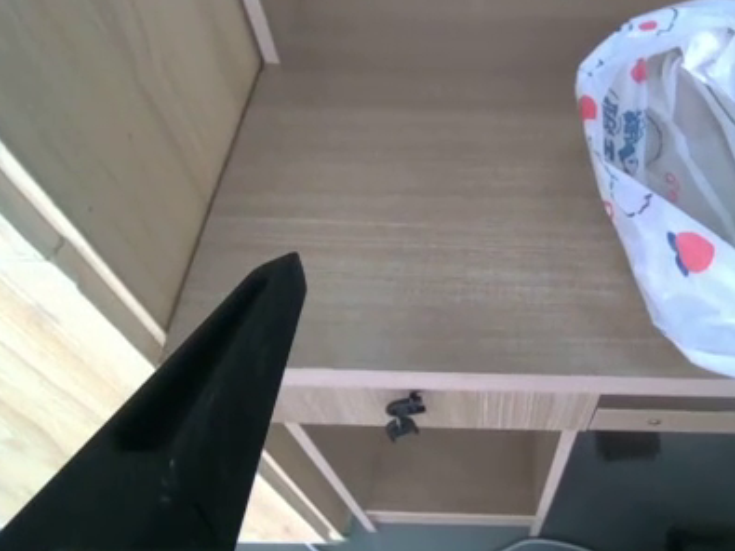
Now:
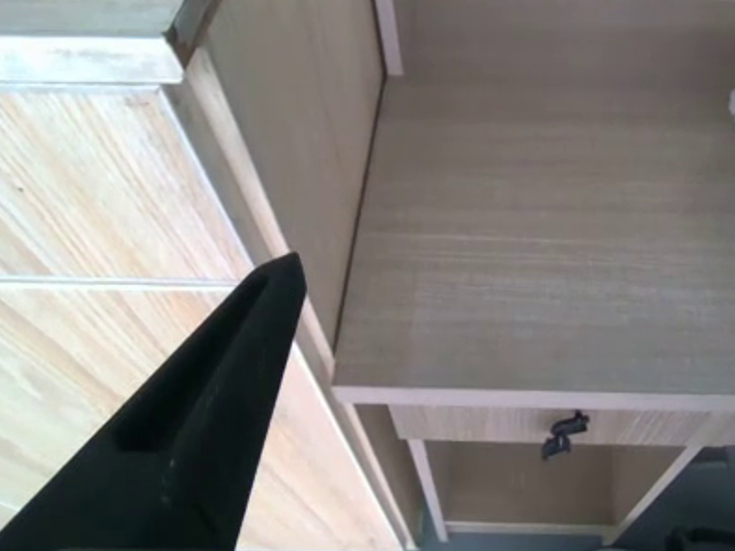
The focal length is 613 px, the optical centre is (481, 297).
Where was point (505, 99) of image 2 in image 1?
[377, 87]
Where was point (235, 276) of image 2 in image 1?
[19, 251]
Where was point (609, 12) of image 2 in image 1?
[496, 1]
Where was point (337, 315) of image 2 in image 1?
[175, 297]
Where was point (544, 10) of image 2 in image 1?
[432, 0]
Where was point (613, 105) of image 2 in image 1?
[484, 92]
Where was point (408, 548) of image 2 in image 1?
[332, 537]
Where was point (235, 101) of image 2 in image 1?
out of view
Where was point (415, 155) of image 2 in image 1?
[279, 141]
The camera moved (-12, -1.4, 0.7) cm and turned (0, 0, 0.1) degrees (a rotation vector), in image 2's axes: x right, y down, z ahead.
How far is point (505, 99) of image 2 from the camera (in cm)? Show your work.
Match in image 1: (377, 87)
Lens distortion: small
Without the rotation = (377, 87) rotated by (0, 0, -0.1) degrees = (377, 87)
Parallax in x = 377 - 505 = -128 px
Pixels from centre = 377 - 481 = -104 px
Depth = (focal length * move right - pixels from centre * move ahead) / parallax = (613 * (-12) - (-104) * 0.7) / (-128) = (-7356 - (-72.8)) / (-128) = -7283.2 / (-128) = 56.9 cm
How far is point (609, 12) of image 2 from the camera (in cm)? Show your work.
Match in image 1: (496, 1)
Lens distortion: small
Without the rotation = (496, 1) rotated by (0, 0, -0.1) degrees = (495, 1)
Parallax in x = 495 - 609 = -114 px
Pixels from centre = 495 - 481 = 14 px
Depth = (focal length * move right - pixels from centre * move ahead) / parallax = (613 * (-12) - 14 * 0.7) / (-114) = (-7356 - 9.8) / (-114) = -7365.8 / (-114) = 64.6 cm
